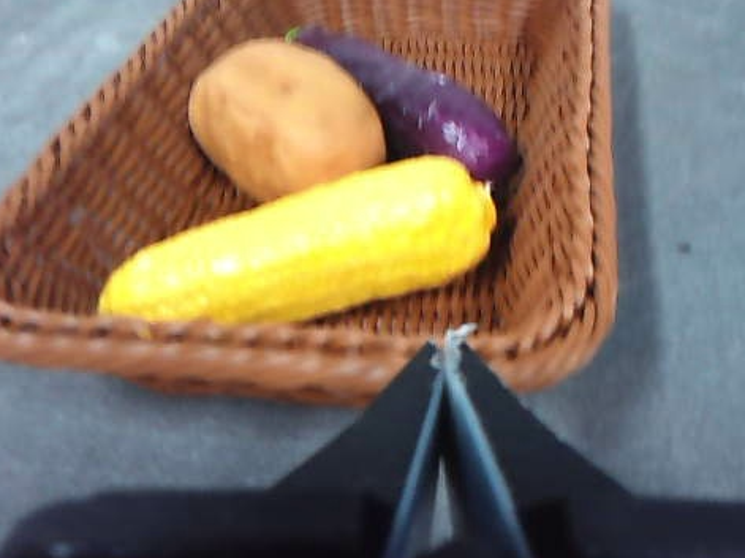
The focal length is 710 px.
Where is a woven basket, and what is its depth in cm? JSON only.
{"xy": [584, 144], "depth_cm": 23.0}
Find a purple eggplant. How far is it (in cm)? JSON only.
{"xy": [418, 103], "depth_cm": 27.4}
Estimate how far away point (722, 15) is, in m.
0.414
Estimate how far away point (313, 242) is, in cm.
22.7
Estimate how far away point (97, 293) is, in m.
0.244
